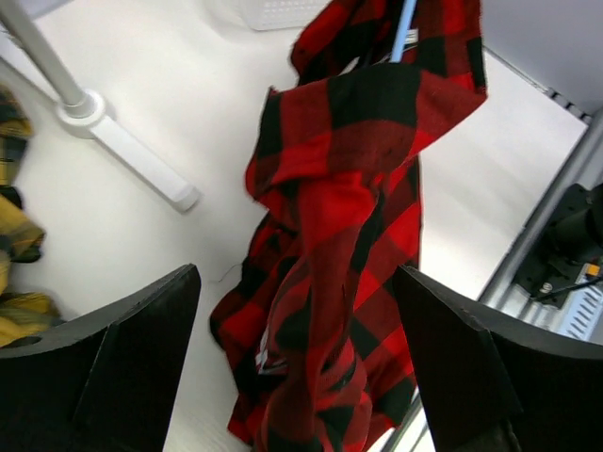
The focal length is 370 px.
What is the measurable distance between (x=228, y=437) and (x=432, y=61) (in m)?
0.380

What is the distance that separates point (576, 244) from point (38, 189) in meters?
0.664

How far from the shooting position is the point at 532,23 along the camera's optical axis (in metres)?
0.598

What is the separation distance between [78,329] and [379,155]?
0.115 metres

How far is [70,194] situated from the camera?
1.418 feet

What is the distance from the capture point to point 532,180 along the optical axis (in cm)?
54.6

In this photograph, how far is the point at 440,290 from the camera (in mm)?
113

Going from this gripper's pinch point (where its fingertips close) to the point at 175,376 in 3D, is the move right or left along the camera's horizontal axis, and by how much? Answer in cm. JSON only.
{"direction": "left", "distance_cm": 4.0}

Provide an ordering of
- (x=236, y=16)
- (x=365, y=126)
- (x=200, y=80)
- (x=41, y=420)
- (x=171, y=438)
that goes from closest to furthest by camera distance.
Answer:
(x=41, y=420) → (x=365, y=126) → (x=171, y=438) → (x=200, y=80) → (x=236, y=16)

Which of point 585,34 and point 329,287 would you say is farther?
point 585,34

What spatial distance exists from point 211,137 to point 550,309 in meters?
0.499

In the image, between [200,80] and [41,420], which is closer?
[41,420]

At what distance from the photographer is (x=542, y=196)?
539 mm

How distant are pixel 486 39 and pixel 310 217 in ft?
2.196

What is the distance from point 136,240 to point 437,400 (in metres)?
0.397

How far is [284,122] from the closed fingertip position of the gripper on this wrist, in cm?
7.6

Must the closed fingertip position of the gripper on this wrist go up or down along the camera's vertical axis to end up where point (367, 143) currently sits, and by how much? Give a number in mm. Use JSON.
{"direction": "up", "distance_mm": 53}

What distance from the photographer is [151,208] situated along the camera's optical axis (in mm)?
441

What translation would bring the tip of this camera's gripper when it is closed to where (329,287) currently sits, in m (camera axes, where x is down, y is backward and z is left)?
(0.004, 0.001, -0.012)

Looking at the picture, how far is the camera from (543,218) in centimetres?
51.6

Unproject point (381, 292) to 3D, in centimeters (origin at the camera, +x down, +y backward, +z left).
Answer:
(6.1, -35.5, -7.5)

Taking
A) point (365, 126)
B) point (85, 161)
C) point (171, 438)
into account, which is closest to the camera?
point (365, 126)

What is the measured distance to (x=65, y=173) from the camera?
440 millimetres

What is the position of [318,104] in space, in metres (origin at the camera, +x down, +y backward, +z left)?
(-0.055, -0.161, -0.007)

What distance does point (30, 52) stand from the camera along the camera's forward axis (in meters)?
0.345

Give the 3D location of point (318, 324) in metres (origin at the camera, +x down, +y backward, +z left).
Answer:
(0.039, -0.150, -0.006)

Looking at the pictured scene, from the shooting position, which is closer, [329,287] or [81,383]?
[81,383]
